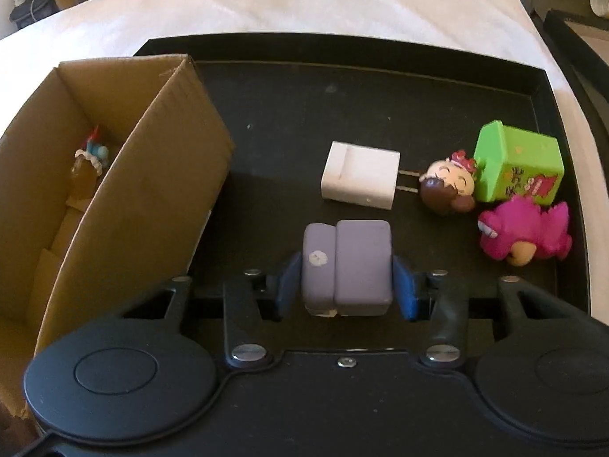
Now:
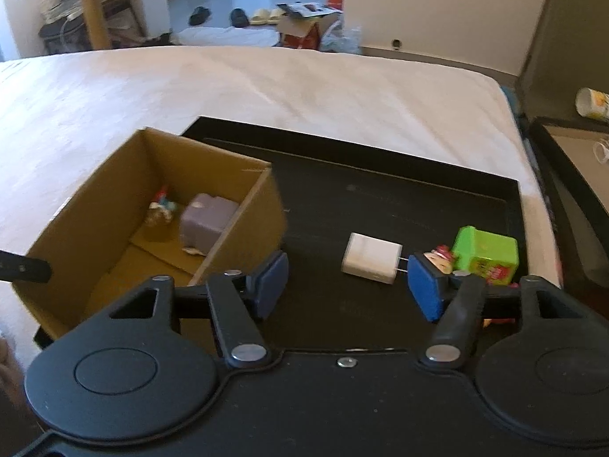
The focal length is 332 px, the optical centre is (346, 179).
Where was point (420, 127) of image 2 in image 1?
[414, 18]
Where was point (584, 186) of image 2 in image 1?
out of view
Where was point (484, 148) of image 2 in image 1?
[496, 38]
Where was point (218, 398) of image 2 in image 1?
on the gripper
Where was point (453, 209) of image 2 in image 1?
[466, 106]
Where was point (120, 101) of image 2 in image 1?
[76, 51]
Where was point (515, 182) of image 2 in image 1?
[542, 71]
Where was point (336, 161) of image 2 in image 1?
[311, 61]
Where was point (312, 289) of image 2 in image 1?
[283, 225]
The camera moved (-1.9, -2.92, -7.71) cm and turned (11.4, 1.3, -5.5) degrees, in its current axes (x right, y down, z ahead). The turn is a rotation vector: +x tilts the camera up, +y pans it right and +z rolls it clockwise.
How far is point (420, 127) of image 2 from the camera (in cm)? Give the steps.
Match in image 1: (414, 18)
Lens distortion: too large to triangulate
Depth by eye: about 41.9 cm
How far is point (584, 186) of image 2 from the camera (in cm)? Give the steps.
Match in image 1: out of view, so can't triangulate
Depth by eye: about 35.0 cm
